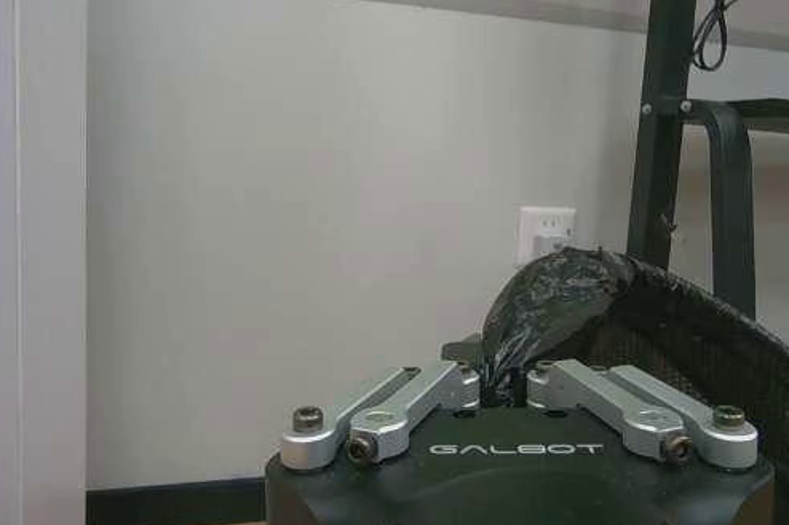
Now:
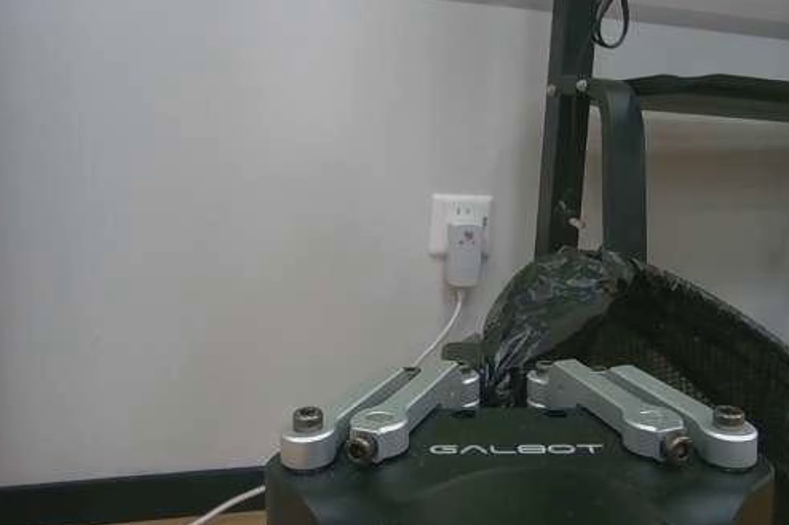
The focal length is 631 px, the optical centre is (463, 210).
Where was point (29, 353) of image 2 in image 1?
[140, 359]
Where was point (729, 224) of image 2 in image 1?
out of view
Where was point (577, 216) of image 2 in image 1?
[673, 228]
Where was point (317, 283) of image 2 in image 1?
[410, 292]
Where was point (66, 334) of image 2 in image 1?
[174, 341]
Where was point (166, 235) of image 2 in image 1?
[271, 245]
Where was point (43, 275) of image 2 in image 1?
[155, 283]
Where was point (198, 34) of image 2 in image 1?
[307, 52]
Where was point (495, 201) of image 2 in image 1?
[579, 214]
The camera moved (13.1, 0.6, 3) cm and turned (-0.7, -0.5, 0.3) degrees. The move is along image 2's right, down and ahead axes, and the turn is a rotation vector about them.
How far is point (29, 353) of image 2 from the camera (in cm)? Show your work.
In image 1: (140, 359)
Lens distortion: small
Without the rotation = (140, 359) rotated by (0.7, 0.5, -0.3) degrees = (149, 352)
Disparity in x = 149 - 29 = 120 px
Pixels from centre = 149 - 463 = -314 px
Depth = (focal length × move right - pixels from centre × move ahead) / disparity = (631 × 13.1 - (-314) × 3) / 120 = (8266.1 - (-942)) / 120 = 9208.1 / 120 = 76.7 cm
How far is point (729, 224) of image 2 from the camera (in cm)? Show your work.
In image 1: out of view, so can't triangulate
Depth by eye ≈ 99.0 cm
